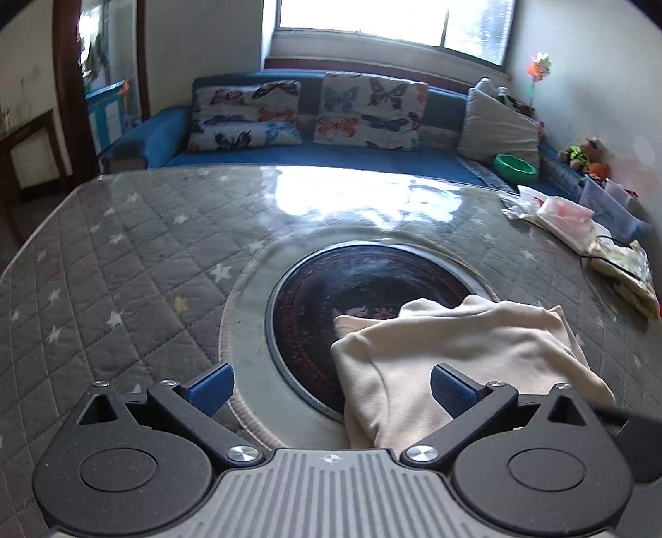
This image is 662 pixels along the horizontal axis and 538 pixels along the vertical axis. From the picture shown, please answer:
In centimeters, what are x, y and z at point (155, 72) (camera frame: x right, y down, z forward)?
(-113.3, -139.7, 133.8)

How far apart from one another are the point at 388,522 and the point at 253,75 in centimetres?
194.1

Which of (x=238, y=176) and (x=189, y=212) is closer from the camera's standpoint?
(x=189, y=212)

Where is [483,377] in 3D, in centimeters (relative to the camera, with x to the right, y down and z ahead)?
(13.5, 7.7, 24.3)

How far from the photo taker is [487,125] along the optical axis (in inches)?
60.60

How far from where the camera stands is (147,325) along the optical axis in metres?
0.26

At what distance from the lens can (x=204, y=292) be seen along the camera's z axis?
0.30m

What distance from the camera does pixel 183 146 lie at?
4.419 ft

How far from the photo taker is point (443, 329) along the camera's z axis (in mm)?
268

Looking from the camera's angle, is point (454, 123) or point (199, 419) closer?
point (199, 419)

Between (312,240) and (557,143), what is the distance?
91.16 inches

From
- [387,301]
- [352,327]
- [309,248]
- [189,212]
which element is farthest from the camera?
[189,212]

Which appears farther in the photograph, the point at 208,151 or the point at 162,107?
the point at 162,107

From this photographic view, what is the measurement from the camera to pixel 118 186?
46.1cm

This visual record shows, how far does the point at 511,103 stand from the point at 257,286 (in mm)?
2211

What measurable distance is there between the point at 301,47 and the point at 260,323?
2.41 meters

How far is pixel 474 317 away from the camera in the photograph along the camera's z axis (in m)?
0.28

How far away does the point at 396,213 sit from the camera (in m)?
0.44

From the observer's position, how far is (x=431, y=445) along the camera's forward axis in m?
0.06

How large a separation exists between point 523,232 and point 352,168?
100.5cm

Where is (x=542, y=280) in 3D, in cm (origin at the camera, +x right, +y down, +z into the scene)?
(30.3, -1.5, 37.0)

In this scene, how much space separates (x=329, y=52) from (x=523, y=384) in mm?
2488

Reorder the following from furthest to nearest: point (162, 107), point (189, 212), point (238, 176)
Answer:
point (162, 107) > point (238, 176) > point (189, 212)
